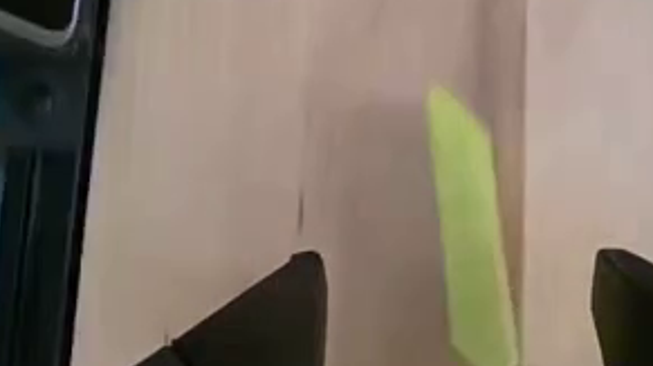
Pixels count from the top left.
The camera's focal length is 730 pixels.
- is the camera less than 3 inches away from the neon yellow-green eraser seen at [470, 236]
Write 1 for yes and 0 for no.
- 0
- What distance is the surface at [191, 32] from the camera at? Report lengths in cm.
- Around 16.1 centimeters
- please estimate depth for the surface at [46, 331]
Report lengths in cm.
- Around 16.4 centimeters
